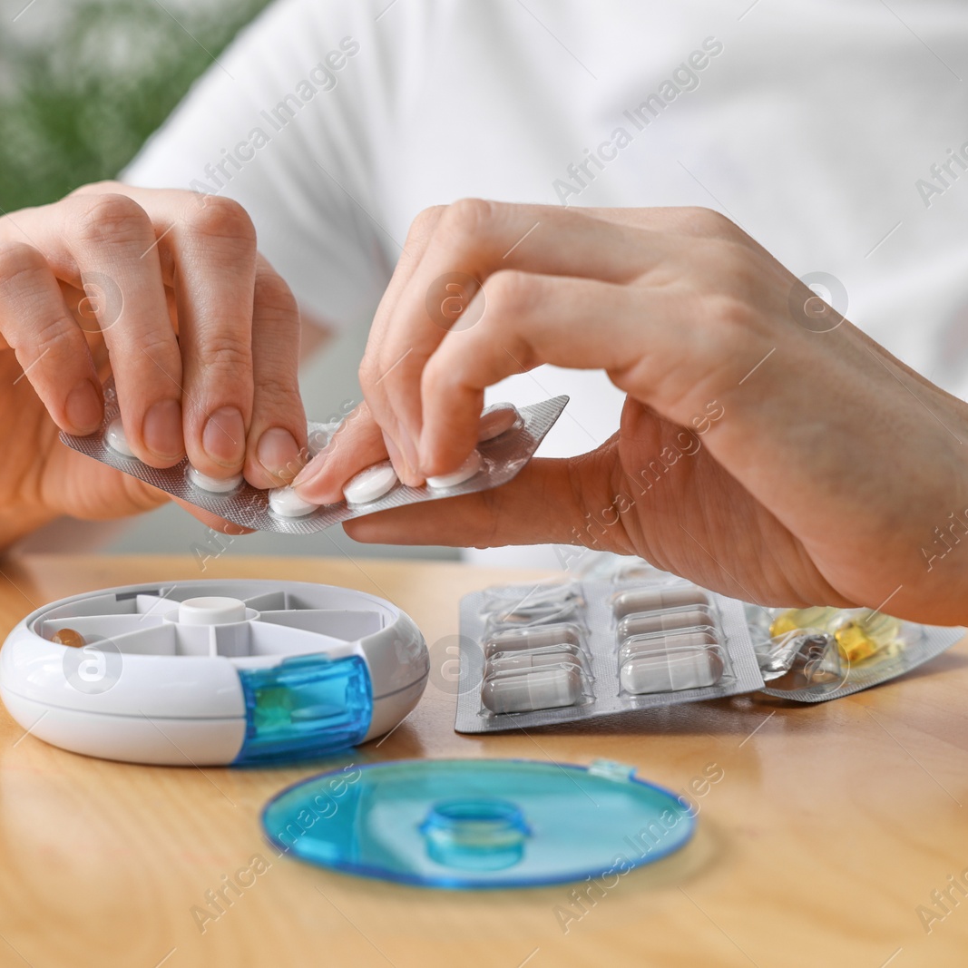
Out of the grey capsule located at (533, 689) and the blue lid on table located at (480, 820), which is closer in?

The blue lid on table

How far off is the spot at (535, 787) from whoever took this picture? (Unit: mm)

Roughly 370 mm

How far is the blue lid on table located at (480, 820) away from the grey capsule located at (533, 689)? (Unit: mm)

Roughly 70 mm

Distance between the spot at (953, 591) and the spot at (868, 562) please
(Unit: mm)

Roughly 22 mm

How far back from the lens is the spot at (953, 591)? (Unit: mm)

Roughly 418 mm

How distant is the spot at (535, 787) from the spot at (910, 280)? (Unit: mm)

Roughly 324 mm

